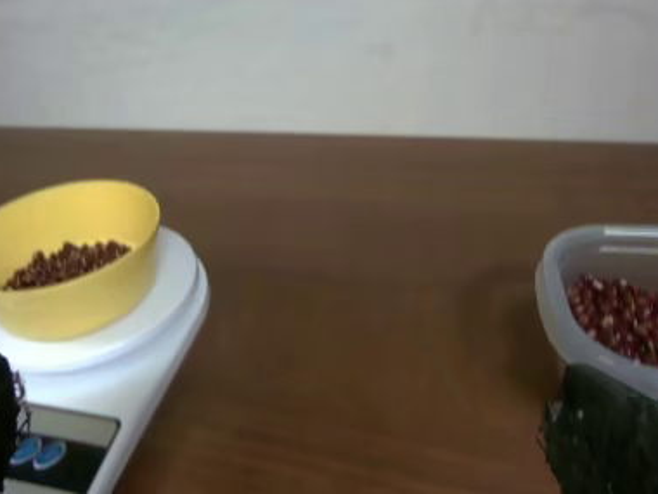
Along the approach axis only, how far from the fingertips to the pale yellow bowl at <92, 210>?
27.2 cm from the fingertips.
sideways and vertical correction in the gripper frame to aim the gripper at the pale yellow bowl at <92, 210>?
It's 13.8 cm left and 10.9 cm down in the gripper's frame.
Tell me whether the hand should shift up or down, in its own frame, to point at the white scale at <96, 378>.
In the gripper frame, pointing straight at the white scale at <96, 378> requires the gripper to move down.
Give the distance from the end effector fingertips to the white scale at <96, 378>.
About 25.1 cm straight-line.
